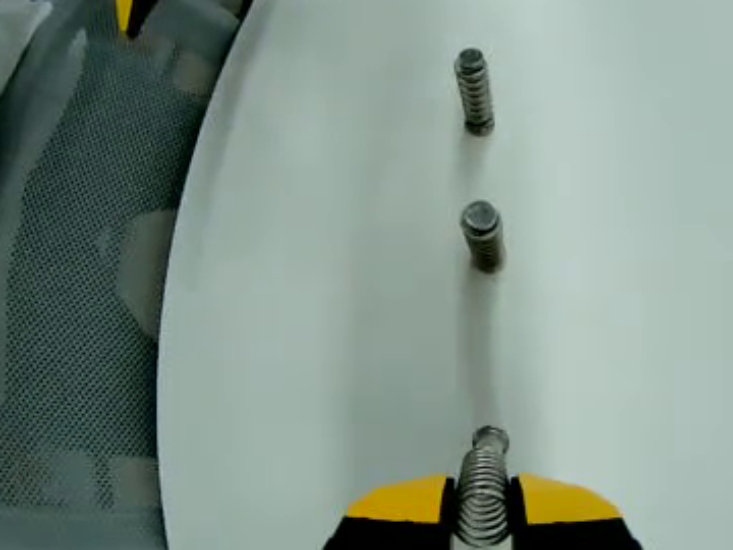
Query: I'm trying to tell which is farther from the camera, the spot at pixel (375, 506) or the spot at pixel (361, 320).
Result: spot at pixel (361, 320)
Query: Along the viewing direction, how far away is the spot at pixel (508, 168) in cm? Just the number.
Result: 21.5
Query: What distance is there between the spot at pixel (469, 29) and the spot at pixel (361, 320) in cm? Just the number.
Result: 19.9
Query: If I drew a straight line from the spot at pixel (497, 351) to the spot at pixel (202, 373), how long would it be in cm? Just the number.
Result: 17.4
